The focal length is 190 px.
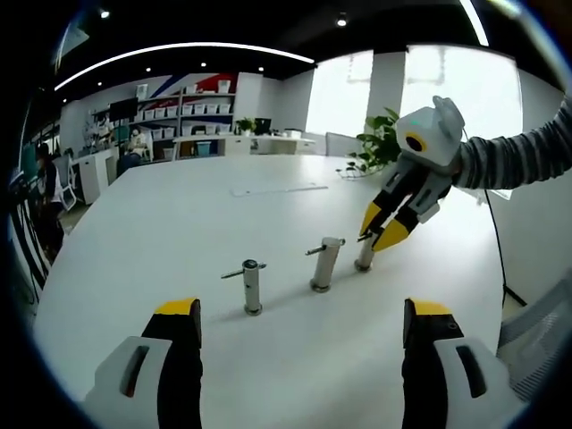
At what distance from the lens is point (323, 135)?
3.801m

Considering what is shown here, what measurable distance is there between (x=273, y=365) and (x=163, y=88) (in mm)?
6205

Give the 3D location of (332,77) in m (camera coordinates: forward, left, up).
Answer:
(3.288, -0.740, 3.129)

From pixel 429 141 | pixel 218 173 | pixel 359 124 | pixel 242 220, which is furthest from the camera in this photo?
pixel 359 124

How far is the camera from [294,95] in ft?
14.726

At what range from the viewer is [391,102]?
7.244 ft

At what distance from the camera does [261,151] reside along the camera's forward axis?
4.291 m

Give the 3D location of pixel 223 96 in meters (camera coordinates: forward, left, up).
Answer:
(4.082, 2.036, 3.347)

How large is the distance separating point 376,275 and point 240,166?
2.172 feet

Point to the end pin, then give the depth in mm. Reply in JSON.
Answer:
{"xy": [252, 288], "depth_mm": 152}

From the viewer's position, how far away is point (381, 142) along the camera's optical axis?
730mm

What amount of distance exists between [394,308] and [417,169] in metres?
0.176

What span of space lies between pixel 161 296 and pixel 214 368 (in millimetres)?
105

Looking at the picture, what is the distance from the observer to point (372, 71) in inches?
89.83

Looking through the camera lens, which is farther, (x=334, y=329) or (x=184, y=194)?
(x=184, y=194)

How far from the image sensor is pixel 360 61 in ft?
8.354

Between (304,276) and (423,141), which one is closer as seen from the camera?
(423,141)

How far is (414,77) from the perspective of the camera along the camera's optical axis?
180.5 cm
